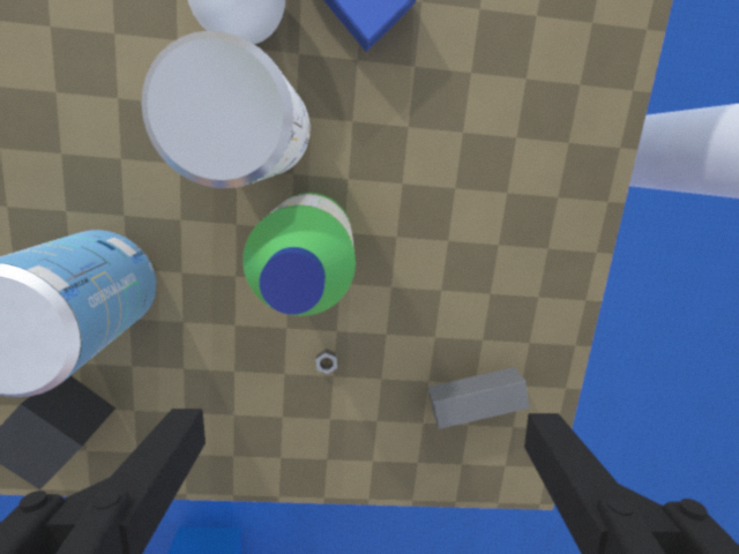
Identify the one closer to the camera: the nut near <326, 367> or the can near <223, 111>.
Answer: the can
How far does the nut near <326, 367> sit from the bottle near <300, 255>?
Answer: 6.9 inches
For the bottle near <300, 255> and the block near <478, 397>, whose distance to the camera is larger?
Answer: the block
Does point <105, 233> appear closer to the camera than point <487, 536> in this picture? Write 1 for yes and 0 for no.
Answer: 1
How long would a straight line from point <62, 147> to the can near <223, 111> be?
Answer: 7.3 inches
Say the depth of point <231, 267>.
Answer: 13.3 inches
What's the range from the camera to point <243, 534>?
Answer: 50.7 inches
